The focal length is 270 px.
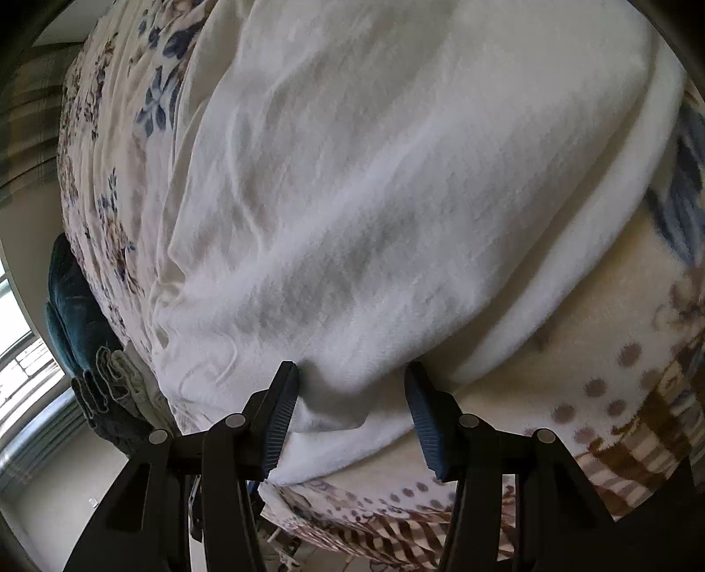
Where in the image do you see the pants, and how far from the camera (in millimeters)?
(397, 198), 77 millimeters

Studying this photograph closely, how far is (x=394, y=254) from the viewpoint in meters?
0.086

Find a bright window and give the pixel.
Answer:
(17, 352)

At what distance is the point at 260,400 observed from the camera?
9.1 cm

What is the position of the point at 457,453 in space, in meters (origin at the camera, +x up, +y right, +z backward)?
(-0.041, 0.029, -0.061)

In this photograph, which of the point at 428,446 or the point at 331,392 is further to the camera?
the point at 331,392

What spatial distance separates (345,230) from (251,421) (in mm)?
69

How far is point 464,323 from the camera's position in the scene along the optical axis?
8.6 centimetres

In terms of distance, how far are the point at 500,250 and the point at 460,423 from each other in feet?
0.172

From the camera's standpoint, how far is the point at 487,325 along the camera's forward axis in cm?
8.7

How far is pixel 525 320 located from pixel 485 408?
4.7 cm

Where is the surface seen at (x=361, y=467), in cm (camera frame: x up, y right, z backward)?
(-10.7, 1.0, -15.2)

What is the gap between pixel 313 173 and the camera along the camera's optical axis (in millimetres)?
95

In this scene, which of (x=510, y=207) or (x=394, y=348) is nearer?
(x=510, y=207)

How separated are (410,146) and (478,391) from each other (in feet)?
0.317

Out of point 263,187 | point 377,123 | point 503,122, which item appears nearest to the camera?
point 503,122

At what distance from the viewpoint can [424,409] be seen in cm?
8.3

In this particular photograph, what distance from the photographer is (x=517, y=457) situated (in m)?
0.056

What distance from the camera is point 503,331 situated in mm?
84
